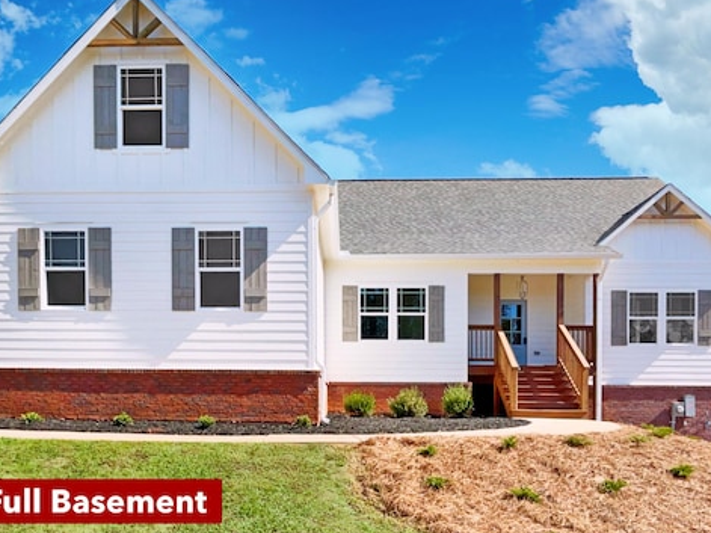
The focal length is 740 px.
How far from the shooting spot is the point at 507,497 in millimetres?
9908

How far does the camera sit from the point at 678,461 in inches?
466

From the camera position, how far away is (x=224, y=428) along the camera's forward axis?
13.6 metres

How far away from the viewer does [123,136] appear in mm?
14430

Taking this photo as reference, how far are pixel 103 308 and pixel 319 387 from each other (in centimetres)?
445

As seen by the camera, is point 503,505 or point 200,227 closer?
point 503,505

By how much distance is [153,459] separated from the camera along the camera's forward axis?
1060 cm

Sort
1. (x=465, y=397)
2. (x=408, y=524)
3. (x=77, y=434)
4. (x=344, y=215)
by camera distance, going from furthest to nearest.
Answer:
(x=344, y=215) > (x=465, y=397) > (x=77, y=434) > (x=408, y=524)

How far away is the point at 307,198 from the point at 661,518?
26.8 feet

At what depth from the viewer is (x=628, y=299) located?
60.7ft

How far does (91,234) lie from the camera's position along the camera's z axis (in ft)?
47.3

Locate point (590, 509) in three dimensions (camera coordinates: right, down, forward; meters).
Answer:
(3.05, 3.15, 9.70)

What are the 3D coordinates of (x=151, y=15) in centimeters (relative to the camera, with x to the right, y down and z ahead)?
(-393, -483, 1419)

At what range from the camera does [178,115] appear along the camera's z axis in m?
14.3

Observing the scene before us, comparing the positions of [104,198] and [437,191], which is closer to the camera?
[104,198]

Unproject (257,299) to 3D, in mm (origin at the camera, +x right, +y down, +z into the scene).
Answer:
(-1886, 636, 14255)

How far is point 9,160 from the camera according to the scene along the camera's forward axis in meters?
14.6

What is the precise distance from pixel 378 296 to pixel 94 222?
6.93m

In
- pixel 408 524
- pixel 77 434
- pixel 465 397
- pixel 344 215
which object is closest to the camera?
pixel 408 524

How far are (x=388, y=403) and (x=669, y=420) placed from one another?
7.29 meters

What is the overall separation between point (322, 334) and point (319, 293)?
170 cm

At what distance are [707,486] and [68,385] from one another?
11307 millimetres
